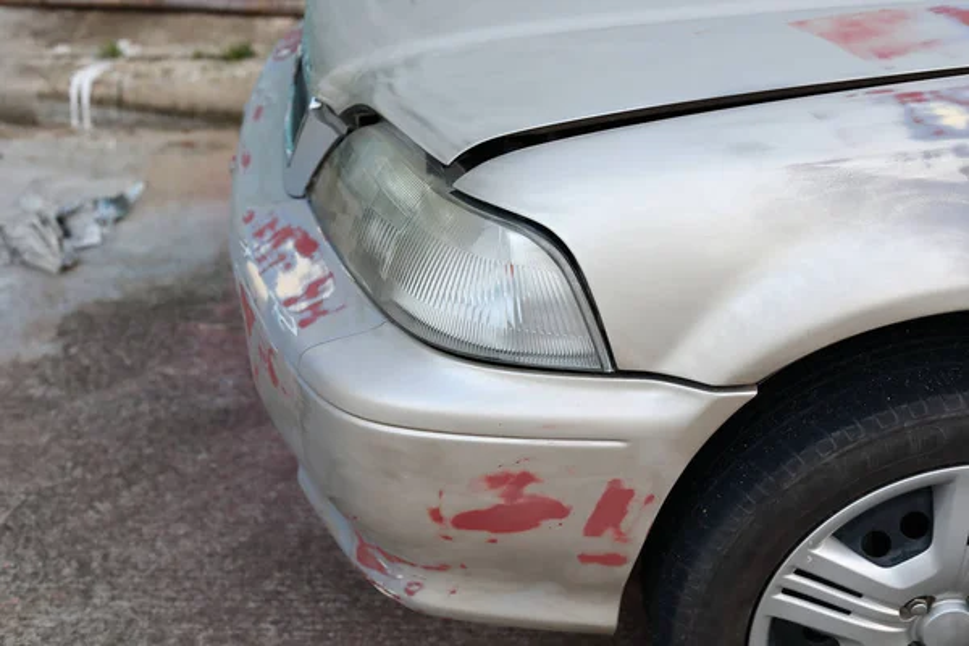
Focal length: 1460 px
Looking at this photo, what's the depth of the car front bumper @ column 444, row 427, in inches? 56.4 in
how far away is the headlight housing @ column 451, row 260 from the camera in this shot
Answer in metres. 1.462 m
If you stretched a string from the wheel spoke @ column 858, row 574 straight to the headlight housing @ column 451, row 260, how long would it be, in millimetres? 540 mm
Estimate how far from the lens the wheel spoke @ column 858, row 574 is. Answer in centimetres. 153.1 cm
